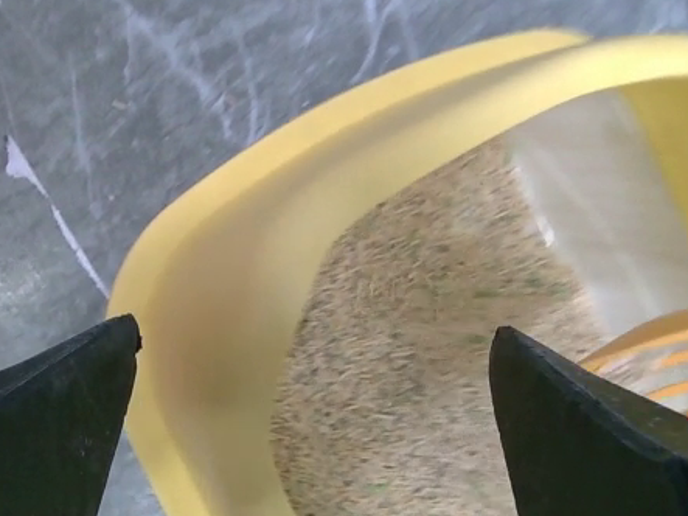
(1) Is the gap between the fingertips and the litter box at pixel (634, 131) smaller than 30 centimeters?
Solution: Yes
